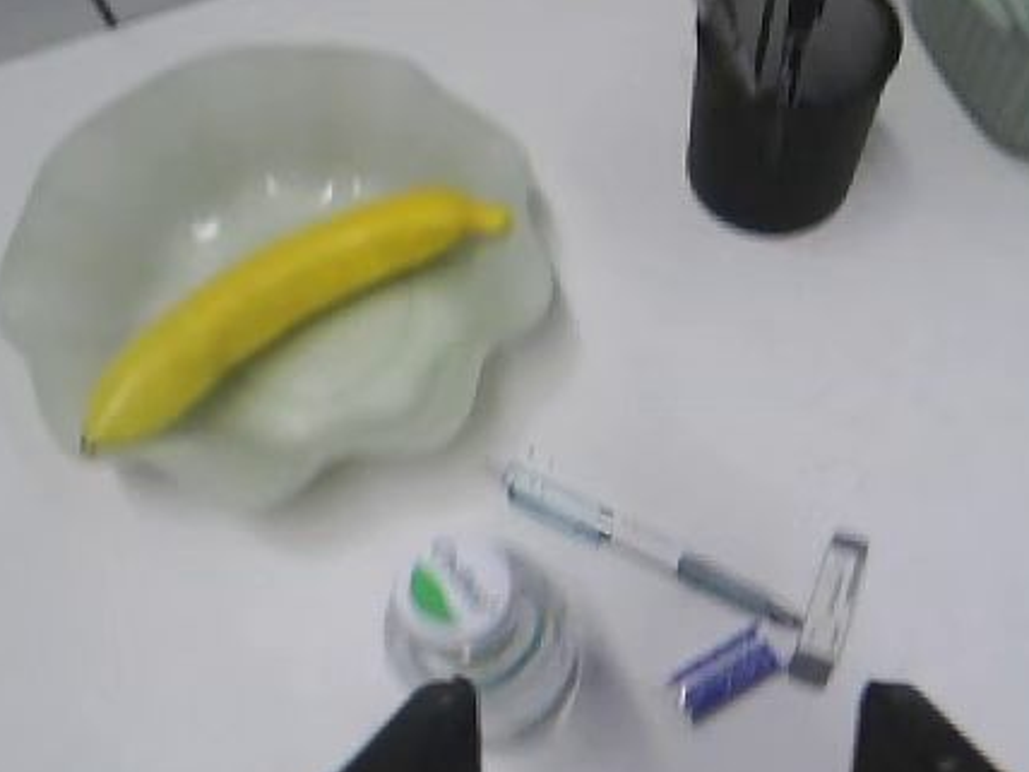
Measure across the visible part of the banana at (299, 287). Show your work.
Physical size: about 17.0 cm
Edges: (87, 411), (463, 192)
Size in pixels = sqrt((463 - 87)^2 + (411 - 192)^2) = 435 px
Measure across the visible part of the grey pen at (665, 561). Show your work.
Physical size: about 13.8 cm
Edges: (496, 473), (790, 627)
Size in pixels = sqrt((790 - 496)^2 + (627 - 473)^2) = 332 px
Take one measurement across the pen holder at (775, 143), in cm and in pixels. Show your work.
Physical size: about 7.3 cm
Edges: (698, 60), (869, 124)
Size in pixels = sqrt((869 - 698)^2 + (124 - 60)^2) = 183 px
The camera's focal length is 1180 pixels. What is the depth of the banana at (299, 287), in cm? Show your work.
Depth = focal length * physical size / size in pixels = 1180 * 17.0 / 435 = 46.1 cm
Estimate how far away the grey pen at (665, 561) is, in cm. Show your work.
Depth = focal length * physical size / size in pixels = 1180 * 13.8 / 332 = 49.0 cm
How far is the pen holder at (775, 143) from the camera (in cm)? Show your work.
Depth = focal length * physical size / size in pixels = 1180 * 7.3 / 183 = 47.1 cm
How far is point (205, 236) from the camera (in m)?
0.530
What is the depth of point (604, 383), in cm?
51.6
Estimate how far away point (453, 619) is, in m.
0.307
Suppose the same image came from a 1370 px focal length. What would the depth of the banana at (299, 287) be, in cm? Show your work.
Depth = focal length * physical size / size in pixels = 1370 * 17.0 / 435 = 53.5 cm
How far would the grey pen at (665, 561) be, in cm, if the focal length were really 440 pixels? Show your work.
Depth = focal length * physical size / size in pixels = 440 * 13.8 / 332 = 18.3 cm
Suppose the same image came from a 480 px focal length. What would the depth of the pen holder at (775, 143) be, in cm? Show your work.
Depth = focal length * physical size / size in pixels = 480 * 7.3 / 183 = 19.1 cm
